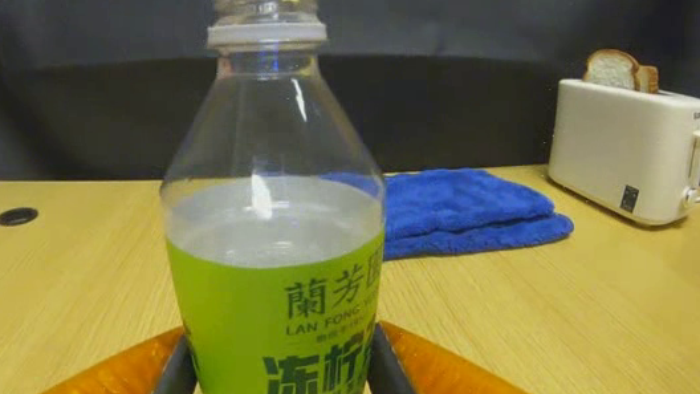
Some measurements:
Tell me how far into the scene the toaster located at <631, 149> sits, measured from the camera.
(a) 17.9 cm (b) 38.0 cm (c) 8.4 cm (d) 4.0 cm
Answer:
b
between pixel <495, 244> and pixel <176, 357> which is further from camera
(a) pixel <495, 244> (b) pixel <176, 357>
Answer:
a
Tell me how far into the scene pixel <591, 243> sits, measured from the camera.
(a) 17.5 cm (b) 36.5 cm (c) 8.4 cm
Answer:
b
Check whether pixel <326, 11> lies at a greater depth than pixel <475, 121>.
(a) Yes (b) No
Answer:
b
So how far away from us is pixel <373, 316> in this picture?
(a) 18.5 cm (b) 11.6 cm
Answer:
b
